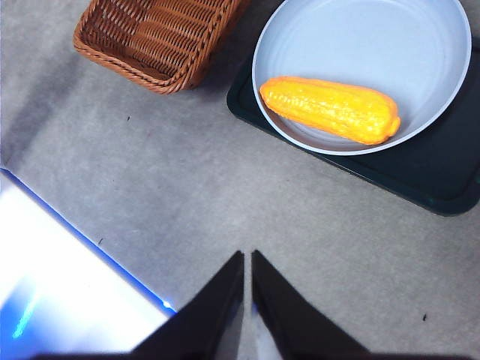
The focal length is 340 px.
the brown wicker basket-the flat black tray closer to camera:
the flat black tray
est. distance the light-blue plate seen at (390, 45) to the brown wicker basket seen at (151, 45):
287 millimetres
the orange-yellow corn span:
133 millimetres
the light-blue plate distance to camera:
338 millimetres
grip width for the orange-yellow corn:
45 millimetres
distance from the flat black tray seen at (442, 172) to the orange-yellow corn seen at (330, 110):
112 millimetres
